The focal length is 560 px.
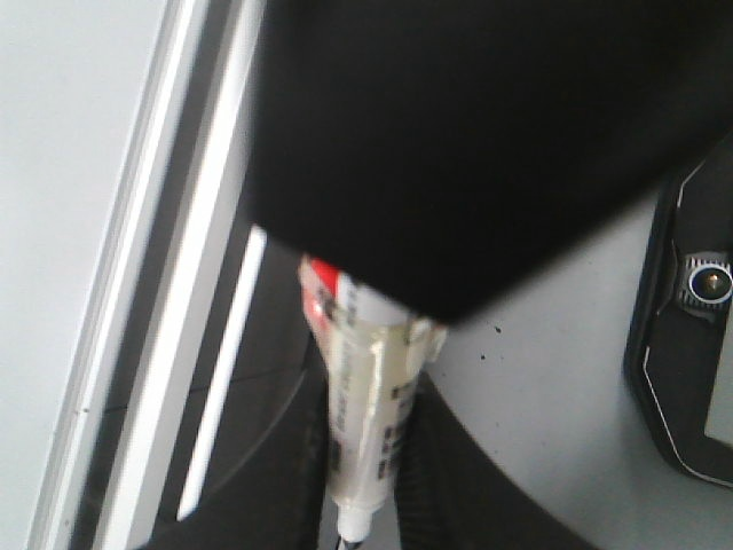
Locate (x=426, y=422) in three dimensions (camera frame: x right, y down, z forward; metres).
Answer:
(0.010, 0.028, 0.092)

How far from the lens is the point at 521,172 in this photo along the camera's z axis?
65 mm

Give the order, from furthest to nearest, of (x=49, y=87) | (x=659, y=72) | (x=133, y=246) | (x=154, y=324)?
(x=154, y=324) > (x=133, y=246) > (x=49, y=87) > (x=659, y=72)

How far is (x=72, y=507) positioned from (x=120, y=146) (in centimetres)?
15.4

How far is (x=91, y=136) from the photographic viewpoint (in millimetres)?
212

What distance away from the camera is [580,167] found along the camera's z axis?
2.59 inches

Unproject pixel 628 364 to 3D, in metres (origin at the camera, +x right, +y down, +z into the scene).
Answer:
(0.394, 0.170, 0.861)

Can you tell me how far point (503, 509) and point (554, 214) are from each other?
0.121 ft

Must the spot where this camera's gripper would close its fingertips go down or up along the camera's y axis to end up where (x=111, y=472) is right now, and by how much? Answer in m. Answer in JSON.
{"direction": "down", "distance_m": 0.074}

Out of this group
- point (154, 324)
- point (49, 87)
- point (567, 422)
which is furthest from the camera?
point (567, 422)

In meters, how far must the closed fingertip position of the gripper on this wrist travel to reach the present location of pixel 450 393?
0.925

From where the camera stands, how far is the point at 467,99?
0.058 meters

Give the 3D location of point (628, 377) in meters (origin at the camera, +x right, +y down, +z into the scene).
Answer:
(0.395, 0.190, 0.863)

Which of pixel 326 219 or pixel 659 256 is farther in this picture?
pixel 659 256

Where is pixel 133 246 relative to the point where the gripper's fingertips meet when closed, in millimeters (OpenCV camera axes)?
(-97, -35, 121)

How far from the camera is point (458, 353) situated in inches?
39.45

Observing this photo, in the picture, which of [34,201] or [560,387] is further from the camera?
[560,387]

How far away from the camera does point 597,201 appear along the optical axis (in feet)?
0.239

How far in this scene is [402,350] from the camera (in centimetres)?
8.5

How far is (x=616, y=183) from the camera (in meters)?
0.073

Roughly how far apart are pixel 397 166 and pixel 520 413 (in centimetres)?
97.2

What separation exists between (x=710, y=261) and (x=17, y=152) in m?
0.804

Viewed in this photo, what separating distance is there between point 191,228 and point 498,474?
0.228m

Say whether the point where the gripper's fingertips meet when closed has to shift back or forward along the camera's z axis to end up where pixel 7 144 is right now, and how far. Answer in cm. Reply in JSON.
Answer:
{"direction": "forward", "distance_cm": 6.9}

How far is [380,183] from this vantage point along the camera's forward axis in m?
0.068

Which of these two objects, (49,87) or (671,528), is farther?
(671,528)

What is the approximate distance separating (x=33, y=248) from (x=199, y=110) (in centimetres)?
10.3
